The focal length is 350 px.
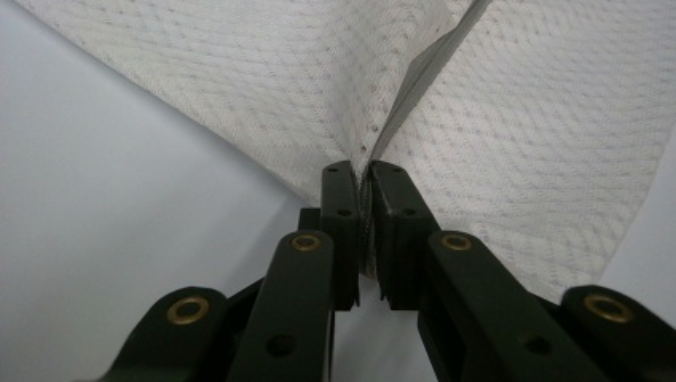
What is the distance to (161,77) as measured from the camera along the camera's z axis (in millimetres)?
130

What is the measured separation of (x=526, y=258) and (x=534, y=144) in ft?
0.17

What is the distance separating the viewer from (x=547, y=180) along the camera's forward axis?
13.6 cm

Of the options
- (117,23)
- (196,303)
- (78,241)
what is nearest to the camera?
(196,303)

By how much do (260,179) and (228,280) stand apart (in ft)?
0.12

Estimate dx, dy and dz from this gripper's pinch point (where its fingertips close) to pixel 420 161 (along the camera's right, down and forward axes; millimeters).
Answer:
(21, -13, 20)

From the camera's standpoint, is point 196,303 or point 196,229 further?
point 196,229

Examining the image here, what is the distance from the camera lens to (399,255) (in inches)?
3.10

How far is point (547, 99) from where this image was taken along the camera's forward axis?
6.02 inches

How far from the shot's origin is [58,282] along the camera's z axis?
11.1 centimetres

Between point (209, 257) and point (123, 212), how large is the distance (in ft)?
0.11

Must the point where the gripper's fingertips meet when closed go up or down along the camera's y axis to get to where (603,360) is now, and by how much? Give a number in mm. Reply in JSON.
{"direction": "down", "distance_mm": 25}

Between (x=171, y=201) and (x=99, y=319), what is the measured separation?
0.04m

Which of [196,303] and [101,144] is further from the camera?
[101,144]

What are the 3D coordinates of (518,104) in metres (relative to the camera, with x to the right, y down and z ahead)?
(0.079, -0.038, 0.150)

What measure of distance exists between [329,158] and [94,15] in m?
0.12

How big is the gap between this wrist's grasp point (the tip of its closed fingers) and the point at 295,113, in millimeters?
42

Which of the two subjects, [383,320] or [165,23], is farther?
[165,23]

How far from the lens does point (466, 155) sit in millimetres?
137

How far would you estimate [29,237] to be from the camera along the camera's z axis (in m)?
0.12

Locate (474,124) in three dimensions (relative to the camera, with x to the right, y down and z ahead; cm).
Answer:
(5.6, -2.7, 14.2)

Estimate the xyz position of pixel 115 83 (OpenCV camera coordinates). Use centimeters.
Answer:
(-8.5, -4.1, 13.1)

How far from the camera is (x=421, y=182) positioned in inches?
5.06

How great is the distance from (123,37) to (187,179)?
6.4 centimetres

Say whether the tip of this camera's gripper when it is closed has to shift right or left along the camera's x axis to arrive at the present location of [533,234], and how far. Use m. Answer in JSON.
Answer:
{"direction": "right", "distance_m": 0.060}

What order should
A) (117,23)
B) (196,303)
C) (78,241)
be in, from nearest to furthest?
(196,303) < (78,241) < (117,23)

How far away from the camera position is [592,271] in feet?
0.38
